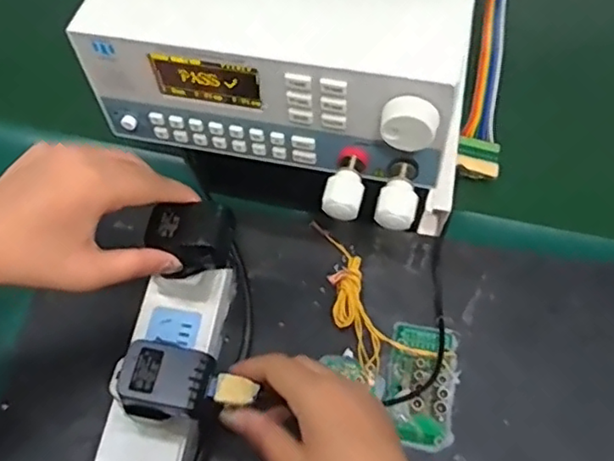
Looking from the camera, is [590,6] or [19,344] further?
[590,6]

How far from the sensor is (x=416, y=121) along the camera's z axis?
0.313 metres

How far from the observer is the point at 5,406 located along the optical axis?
1.397 ft

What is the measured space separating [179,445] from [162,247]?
12.4 centimetres

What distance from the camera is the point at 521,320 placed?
0.460 meters

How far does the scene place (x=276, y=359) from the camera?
0.341 meters

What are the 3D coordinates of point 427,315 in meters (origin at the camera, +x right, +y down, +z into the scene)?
(0.089, 0.062, 0.458)

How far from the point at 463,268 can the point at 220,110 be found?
228 millimetres

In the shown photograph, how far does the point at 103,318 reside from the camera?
45.2 centimetres

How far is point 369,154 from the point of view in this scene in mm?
366

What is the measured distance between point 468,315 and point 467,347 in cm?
2.4

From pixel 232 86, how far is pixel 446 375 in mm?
242

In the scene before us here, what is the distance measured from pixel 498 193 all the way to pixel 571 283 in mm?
314

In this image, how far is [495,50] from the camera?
58.3cm

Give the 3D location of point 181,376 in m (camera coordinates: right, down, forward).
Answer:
(-0.070, 0.082, 0.351)

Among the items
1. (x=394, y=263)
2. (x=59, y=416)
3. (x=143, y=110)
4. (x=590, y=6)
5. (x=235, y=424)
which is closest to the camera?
(x=235, y=424)

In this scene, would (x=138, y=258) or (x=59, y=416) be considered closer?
(x=138, y=258)

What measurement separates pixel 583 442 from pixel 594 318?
92 millimetres

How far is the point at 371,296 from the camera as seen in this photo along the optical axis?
1.524 ft

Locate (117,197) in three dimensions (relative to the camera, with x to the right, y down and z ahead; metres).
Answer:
(-0.102, -0.018, 0.335)

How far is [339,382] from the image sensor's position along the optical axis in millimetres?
322

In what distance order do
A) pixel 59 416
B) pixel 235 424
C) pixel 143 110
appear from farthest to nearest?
pixel 59 416
pixel 143 110
pixel 235 424

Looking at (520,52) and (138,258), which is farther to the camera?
(520,52)
